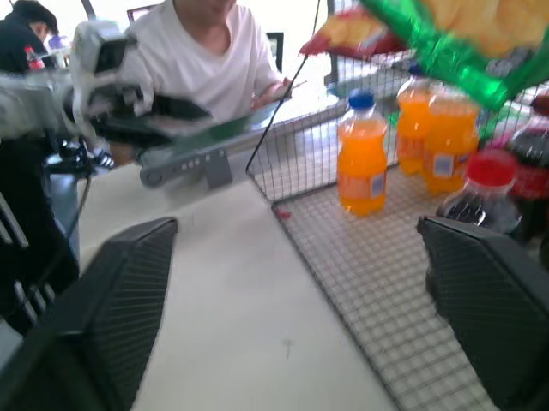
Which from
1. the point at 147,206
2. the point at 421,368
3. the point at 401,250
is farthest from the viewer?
the point at 147,206

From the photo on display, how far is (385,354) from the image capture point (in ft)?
0.967

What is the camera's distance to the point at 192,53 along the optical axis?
0.869m

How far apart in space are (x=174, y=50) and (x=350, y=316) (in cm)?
79.1

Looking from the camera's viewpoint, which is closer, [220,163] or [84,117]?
[84,117]

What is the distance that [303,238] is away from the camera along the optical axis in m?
0.436

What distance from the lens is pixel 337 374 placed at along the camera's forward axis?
28.8 cm

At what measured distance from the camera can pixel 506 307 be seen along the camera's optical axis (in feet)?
0.217

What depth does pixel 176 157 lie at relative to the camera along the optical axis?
546 millimetres

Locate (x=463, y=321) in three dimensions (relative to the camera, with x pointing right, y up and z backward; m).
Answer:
(0.046, -0.028, -0.080)

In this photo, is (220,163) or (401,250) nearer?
(401,250)

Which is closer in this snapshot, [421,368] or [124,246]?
[124,246]

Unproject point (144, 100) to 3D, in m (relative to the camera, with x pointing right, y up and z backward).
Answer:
(-0.132, 0.110, -0.357)

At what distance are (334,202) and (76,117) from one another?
33.3cm

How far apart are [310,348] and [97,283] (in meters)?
0.284

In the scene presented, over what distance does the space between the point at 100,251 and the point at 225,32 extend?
0.936 meters

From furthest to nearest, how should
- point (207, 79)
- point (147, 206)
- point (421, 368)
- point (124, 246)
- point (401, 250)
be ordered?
point (207, 79), point (147, 206), point (401, 250), point (421, 368), point (124, 246)

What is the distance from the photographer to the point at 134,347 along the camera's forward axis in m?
0.068

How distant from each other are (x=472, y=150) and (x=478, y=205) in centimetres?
19.3

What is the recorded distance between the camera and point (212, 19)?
83.7cm

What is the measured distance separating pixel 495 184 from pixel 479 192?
1.3 cm

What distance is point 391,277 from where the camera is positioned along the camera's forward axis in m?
0.364

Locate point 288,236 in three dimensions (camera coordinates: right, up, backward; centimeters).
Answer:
(2.5, -4.2, -44.3)
